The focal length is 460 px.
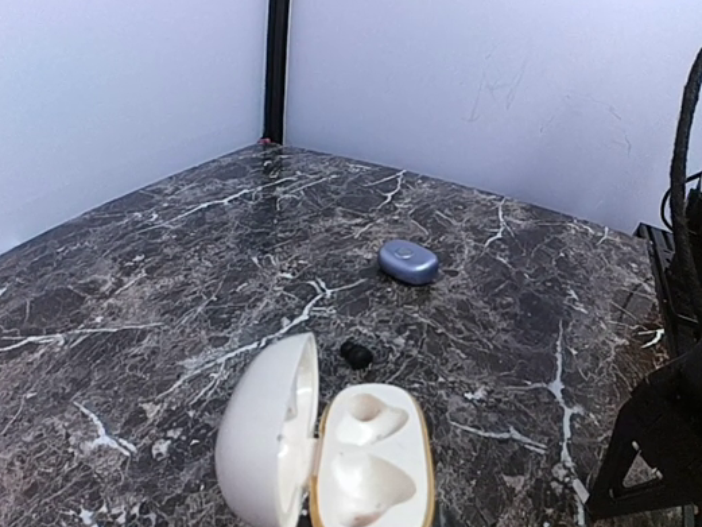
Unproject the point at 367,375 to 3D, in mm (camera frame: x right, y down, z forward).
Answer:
(12, 82, 335)

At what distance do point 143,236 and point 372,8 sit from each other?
0.561m

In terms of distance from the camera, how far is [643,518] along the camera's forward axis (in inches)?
8.72

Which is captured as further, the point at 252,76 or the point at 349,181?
the point at 252,76

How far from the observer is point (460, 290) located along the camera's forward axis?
1.463 ft

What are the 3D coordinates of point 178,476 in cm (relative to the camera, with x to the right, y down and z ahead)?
(-10.4, 12.5, 24.2)

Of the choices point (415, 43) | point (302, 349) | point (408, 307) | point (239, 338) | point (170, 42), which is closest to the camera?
point (302, 349)

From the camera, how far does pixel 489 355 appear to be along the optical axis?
362 millimetres

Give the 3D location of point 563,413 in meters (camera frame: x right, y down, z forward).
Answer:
(0.158, 0.110, 0.306)

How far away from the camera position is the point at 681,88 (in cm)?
55.5

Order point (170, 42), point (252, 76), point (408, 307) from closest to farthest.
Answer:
point (408, 307) < point (170, 42) < point (252, 76)

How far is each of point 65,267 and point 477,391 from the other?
1.389ft

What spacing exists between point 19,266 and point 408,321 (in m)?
0.426

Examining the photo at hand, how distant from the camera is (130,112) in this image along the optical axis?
60.9cm

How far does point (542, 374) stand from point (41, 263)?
51.4 cm

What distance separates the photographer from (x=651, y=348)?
1.242 ft

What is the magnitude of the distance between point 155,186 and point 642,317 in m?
0.658

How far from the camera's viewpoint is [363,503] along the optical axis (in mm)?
75

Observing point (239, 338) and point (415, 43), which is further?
point (415, 43)

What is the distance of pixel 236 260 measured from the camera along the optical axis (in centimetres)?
46.5

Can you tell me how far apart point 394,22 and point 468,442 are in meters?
0.710

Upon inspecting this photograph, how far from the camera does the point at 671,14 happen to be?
1.695ft

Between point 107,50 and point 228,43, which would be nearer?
point 107,50
